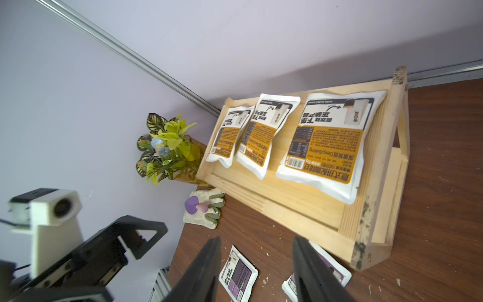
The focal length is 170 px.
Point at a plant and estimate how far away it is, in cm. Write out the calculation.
Pixel: (171, 155)
Endpoints: (170, 120), (171, 179)
Span in the image = √((171 - 170)² + (179 - 120)²) = 59 px
Real span ≈ 19.2 cm
Distance = focal length × real span / span in the image = 170 × 19.2 / 59 = 55.3 cm
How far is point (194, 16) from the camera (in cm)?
37.9
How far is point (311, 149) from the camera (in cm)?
20.2
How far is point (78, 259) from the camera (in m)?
0.210
